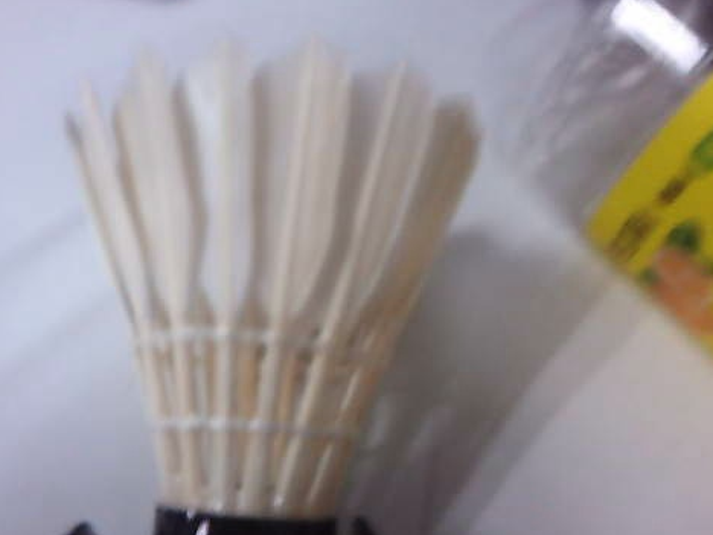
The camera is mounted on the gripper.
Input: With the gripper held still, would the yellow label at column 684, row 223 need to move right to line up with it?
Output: no
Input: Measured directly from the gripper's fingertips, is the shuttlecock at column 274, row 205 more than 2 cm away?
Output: yes
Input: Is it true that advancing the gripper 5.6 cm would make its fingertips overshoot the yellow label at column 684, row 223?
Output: yes
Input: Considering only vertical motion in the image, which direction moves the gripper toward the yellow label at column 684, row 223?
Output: up
